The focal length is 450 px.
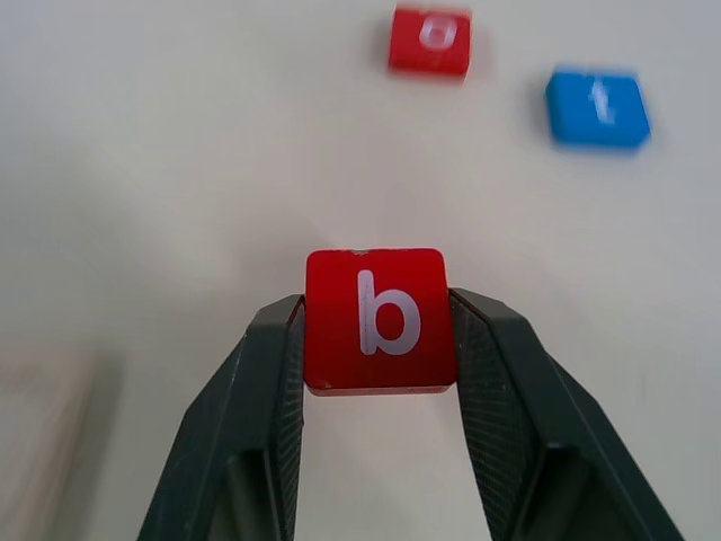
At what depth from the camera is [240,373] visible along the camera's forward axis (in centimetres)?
6.8

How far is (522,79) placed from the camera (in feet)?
0.60

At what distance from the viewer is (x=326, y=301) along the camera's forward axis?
97mm

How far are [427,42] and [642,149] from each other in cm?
9.3

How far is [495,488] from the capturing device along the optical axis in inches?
2.75

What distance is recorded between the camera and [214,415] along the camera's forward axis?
64 millimetres

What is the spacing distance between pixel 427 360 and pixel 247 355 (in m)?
0.04

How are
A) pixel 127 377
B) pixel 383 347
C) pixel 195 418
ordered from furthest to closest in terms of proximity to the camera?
pixel 127 377, pixel 383 347, pixel 195 418

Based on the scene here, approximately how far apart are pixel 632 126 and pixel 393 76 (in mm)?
93

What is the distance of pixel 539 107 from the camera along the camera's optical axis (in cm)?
17.7

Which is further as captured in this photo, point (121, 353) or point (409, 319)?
point (121, 353)

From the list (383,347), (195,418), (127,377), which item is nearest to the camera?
(195,418)

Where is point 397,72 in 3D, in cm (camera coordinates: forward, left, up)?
(18.4, -1.8, 8.2)

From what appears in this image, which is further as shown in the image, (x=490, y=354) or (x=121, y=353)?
(x=121, y=353)

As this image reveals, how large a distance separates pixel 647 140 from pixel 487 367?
0.14 meters

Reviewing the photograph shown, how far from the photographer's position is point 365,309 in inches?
3.79

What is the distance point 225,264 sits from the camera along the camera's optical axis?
14.6cm

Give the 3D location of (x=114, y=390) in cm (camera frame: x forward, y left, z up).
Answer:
(12.6, 6.8, -3.5)

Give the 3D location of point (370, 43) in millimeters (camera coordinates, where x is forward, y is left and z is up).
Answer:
(190, -7, 98)

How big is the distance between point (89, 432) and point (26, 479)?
1.7 cm

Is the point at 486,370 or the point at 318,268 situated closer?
the point at 486,370

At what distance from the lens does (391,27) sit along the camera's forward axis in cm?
19.4

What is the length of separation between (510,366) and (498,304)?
0.02 meters
